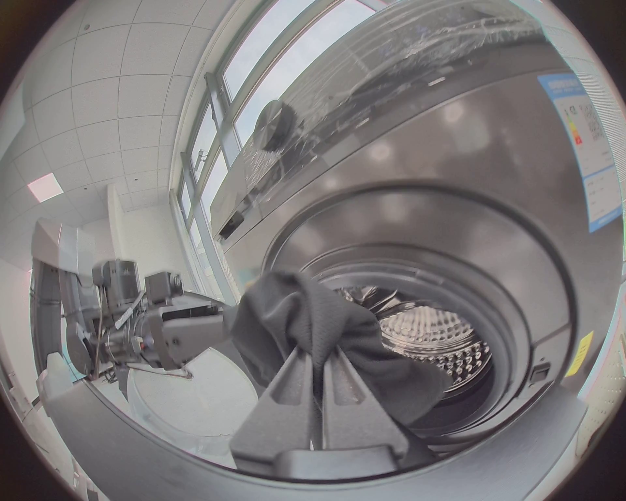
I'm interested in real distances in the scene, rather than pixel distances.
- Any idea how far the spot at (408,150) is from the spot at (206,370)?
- 42.7 centimeters
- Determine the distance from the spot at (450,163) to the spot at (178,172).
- 379.0 centimeters
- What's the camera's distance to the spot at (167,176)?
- 239.4 centimeters
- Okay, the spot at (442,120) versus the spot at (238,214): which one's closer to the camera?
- the spot at (442,120)
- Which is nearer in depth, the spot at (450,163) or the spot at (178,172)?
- the spot at (450,163)
